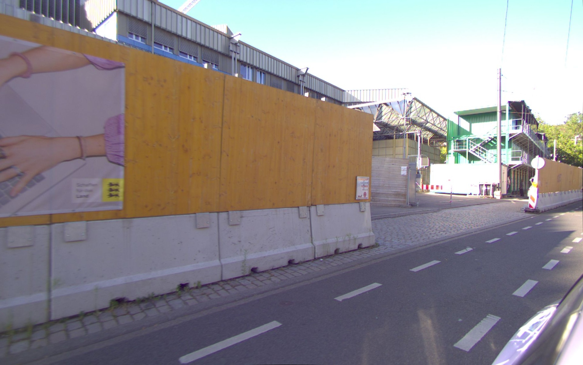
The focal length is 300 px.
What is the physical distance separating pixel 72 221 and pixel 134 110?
1420mm

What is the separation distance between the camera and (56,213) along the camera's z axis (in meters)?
3.30

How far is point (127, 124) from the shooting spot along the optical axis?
3.72 meters

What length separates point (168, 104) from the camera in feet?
13.2

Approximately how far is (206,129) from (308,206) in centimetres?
248

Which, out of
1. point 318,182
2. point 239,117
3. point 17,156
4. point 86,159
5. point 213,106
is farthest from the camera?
point 318,182

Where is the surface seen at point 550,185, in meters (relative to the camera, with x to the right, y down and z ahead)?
(16.10, 0.35, 18.43)

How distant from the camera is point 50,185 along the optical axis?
3279mm

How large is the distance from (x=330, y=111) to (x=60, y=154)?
4.52 metres

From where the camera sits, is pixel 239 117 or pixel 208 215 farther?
pixel 239 117

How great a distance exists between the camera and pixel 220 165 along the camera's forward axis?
4.57 metres

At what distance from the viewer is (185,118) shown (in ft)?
13.7

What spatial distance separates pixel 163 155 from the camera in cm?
402

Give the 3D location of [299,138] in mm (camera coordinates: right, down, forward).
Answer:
(217, -726, 5617)

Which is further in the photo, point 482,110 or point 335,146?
point 482,110

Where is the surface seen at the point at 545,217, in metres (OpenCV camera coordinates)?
(11.26, 1.63, 13.18)

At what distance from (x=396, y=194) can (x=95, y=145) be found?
1471 cm

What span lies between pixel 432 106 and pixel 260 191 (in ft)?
105

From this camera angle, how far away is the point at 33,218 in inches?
125

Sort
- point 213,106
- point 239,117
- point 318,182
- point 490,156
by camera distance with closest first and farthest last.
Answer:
point 213,106, point 239,117, point 318,182, point 490,156

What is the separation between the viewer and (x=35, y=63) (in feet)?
10.2

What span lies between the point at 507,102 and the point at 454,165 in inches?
288

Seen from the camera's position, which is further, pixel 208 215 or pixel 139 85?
pixel 208 215
